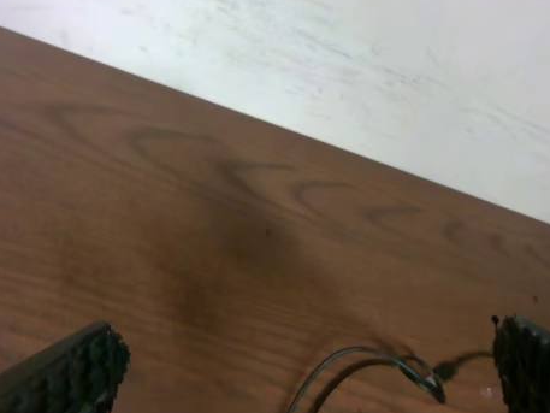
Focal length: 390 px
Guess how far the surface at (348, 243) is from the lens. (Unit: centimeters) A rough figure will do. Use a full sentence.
In camera coordinates, the surface at (348, 243) has a depth of 48 cm.
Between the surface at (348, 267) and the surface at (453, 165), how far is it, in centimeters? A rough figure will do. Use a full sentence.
The segment joining the surface at (453, 165) and the surface at (348, 267) has a length of 25 cm.
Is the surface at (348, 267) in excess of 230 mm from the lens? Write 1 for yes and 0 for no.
1
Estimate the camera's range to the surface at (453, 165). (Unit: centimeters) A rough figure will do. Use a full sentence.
Relative to the camera, the surface at (453, 165) sits at a depth of 58 cm.
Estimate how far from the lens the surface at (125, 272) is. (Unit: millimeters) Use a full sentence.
The surface at (125, 272) lies at roughly 378 mm from the camera.
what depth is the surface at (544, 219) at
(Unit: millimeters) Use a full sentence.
Along the camera's viewing axis, the surface at (544, 219) is 656 mm out.
